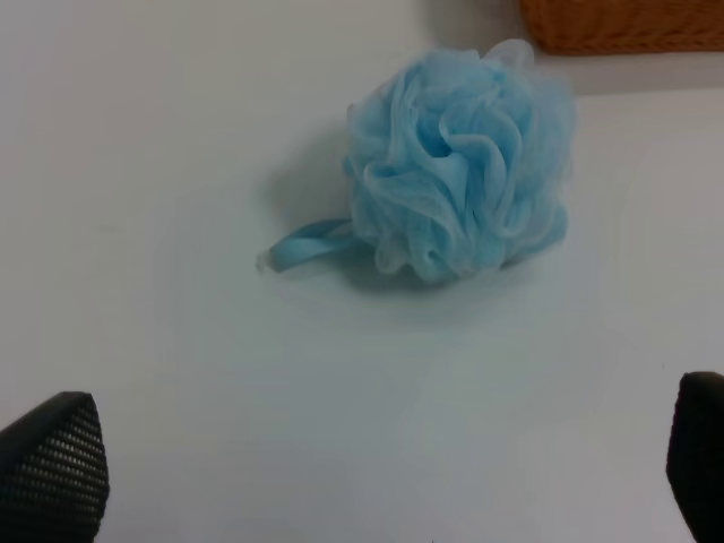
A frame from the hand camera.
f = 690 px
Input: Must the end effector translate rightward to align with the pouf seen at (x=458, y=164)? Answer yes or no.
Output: Yes.
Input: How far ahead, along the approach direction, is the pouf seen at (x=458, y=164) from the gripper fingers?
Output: 246 millimeters.
